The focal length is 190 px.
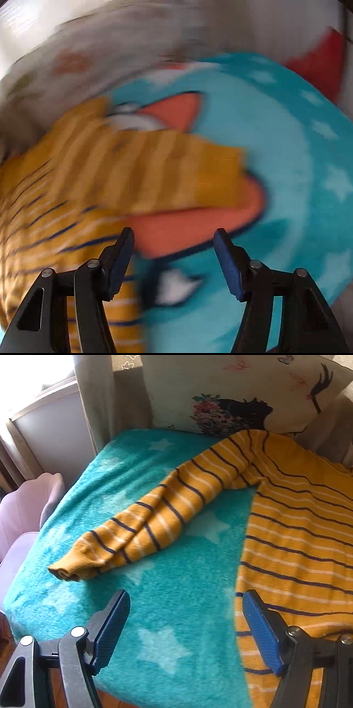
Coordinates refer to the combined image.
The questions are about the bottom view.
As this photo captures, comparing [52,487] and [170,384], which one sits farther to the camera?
[52,487]

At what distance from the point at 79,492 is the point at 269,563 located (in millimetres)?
323

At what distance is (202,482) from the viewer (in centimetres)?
28.0

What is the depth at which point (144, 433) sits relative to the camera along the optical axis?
1.401ft

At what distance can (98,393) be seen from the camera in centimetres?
33.8

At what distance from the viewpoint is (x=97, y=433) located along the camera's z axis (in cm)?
41.1

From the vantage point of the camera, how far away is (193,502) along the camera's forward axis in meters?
0.255

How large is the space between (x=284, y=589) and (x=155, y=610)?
154 millimetres

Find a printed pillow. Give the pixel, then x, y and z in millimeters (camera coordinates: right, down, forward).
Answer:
[249, 390], at (115, -236, 240)

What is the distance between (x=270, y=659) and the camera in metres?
0.062

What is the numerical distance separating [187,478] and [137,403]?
1.008 ft

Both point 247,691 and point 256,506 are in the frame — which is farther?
point 256,506

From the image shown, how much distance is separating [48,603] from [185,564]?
20.3 centimetres

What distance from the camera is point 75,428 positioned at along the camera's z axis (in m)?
0.609

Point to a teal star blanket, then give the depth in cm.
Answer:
(157, 613), 20.5 cm

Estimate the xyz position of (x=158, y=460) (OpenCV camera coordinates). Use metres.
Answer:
(-0.035, -0.135, 0.353)

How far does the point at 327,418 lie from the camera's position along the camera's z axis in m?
0.284

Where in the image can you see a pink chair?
(19, 531)

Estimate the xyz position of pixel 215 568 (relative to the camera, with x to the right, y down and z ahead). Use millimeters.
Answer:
(47, 45, 229)

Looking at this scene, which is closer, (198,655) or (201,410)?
(198,655)
